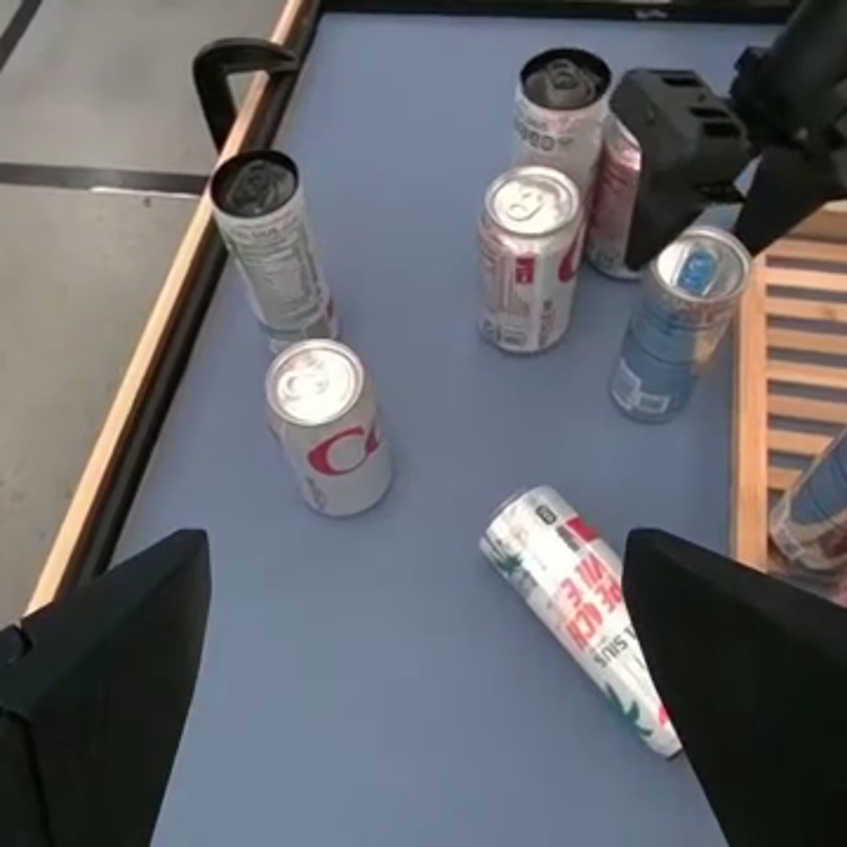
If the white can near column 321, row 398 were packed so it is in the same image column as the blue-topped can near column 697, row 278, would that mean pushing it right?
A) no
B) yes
B)
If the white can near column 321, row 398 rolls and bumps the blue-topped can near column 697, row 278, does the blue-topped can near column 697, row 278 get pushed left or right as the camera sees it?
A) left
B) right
B)
